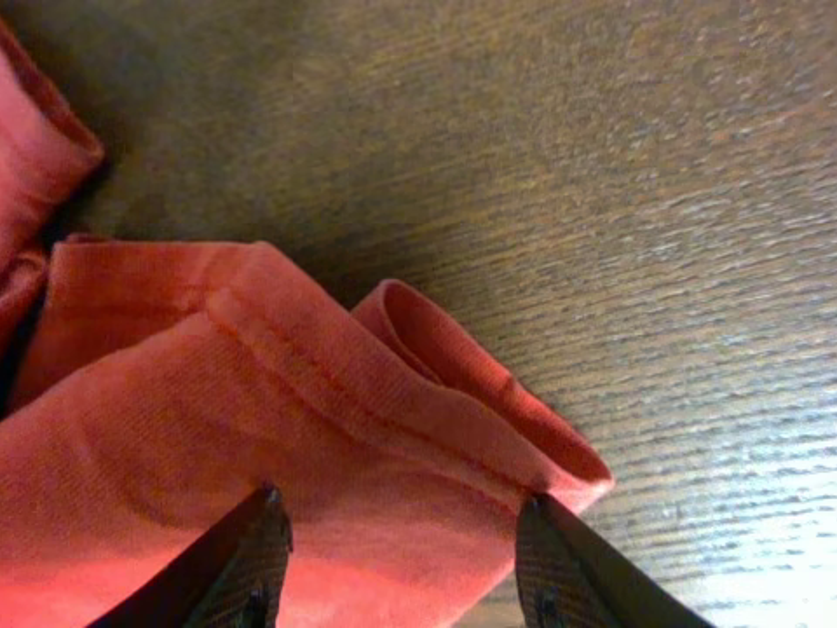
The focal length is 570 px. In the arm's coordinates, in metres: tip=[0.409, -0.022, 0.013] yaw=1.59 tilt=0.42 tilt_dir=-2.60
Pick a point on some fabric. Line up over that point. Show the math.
Fabric: pixel (208, 384)
Going straight down, the gripper lands at: (407, 502)
Error right in the image: about -0.035 m
Error up in the image: about 0.022 m
Image right, in the arm's axes = (cos(yaw), sin(yaw)) = (cos(1.59), sin(1.59)) = (-0.019, 1.000)
Image up, in the arm's axes = (-sin(yaw), cos(yaw)) = (-1.000, -0.019)
Move = error right * image right + error up * image up = -0.035 * (-0.019, 1.000) + 0.022 * (-1.000, -0.019) = (-0.021, -0.035) m
Goal = tip + move = (0.409, -0.022) + (-0.021, -0.035) = (0.388, -0.057) m
Length of the move = sqrt((-0.021)^2 + (-0.035)^2) = 0.041 m
Lined up already (within 0.02 m)? 0.041 >= 0.02, so no
